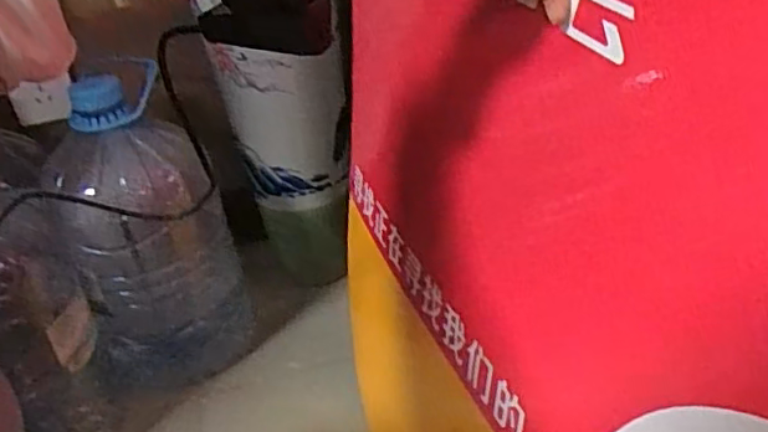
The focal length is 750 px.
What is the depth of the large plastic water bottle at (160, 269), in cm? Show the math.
Edges: (94, 60), (188, 384)
Actual span ~ 41.6 cm
Apparent span = sqrt((188 - 94)**2 + (384 - 60)**2) = 337 px
Distance from the camera = focal length * actual span / apparent span = 750 * 41.6 / 337 = 92.6 cm
